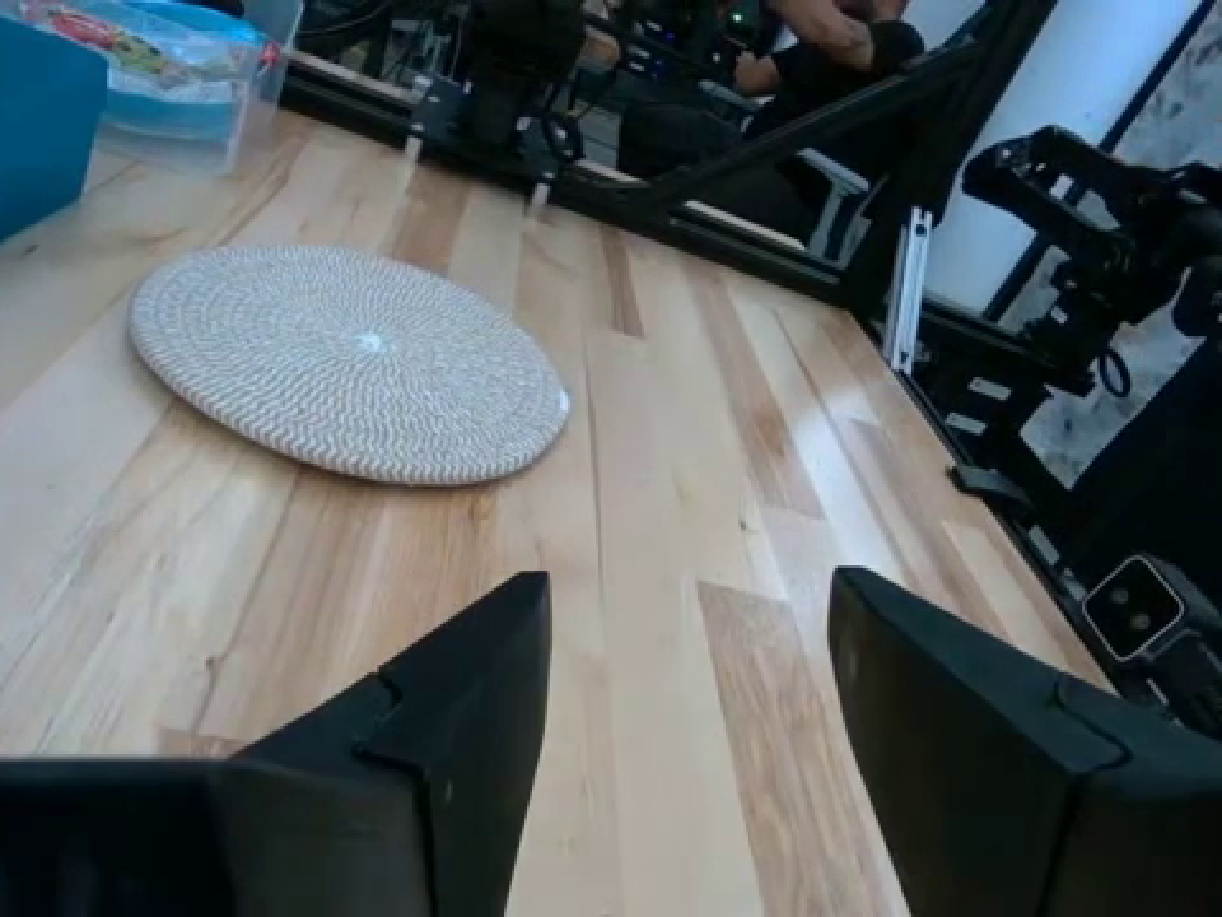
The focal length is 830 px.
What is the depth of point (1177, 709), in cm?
40.4
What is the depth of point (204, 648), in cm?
23.5
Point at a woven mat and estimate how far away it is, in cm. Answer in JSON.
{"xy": [352, 362], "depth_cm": 37.1}
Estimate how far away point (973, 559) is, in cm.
46.7
